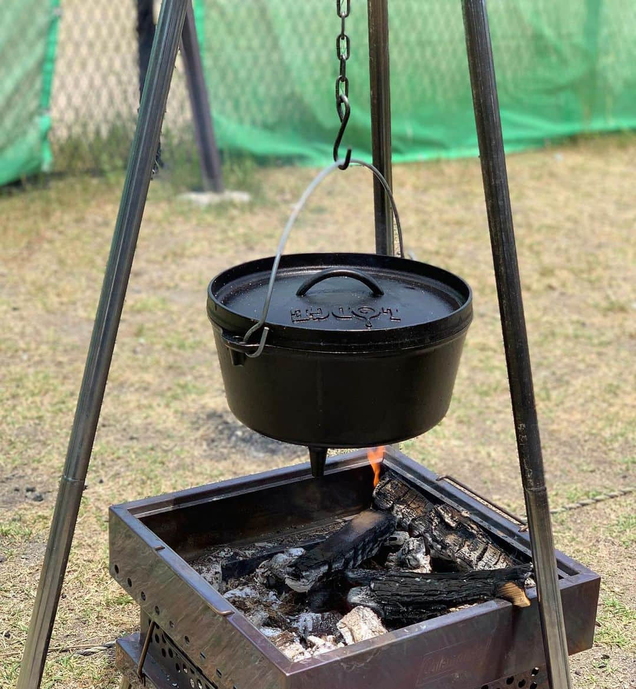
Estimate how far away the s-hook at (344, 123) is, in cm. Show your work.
Opposite edges: (342, 93), (342, 170)
Physical size ≈ 17.1 cm
Size in pixels = 170 - 93 = 77 px
Focal length ≈ 950 px
Depth = focal length · physical size / size in pixels = 950 · 17.1 / 77 = 211.0 cm
